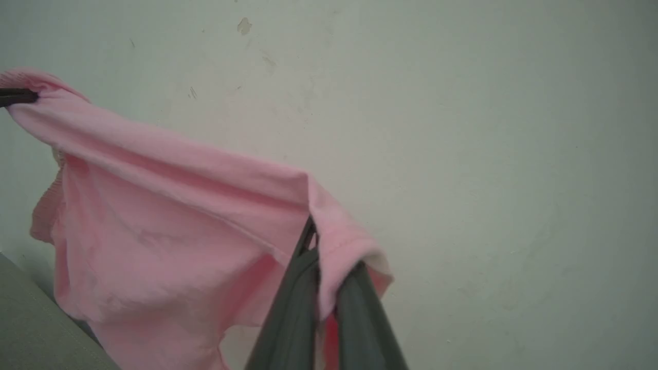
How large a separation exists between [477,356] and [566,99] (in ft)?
0.85

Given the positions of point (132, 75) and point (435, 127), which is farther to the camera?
point (132, 75)

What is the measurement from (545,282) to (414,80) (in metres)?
0.22

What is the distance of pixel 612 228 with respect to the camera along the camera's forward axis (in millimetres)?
209

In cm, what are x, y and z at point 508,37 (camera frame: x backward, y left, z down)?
(-21.9, -16.1, -13.0)

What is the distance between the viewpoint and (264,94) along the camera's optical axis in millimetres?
269

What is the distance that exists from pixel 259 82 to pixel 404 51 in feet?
0.49

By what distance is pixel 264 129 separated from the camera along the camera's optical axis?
272 mm

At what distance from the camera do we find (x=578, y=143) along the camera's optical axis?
20.8 cm

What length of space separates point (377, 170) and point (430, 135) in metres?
0.06

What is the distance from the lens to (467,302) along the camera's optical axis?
0.25 metres

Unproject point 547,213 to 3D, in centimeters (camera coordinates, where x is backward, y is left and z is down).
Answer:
(-22.0, -19.5, 2.6)

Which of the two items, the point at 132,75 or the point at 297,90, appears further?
the point at 132,75

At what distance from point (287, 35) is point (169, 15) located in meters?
0.17

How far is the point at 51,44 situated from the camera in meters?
0.33

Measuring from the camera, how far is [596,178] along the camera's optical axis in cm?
20.8

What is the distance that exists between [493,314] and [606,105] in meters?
0.21

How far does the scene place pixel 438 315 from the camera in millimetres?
255

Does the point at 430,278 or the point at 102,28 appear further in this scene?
the point at 102,28

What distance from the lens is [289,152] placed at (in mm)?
269

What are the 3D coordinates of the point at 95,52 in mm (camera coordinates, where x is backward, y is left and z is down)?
(-315, 302, -171)
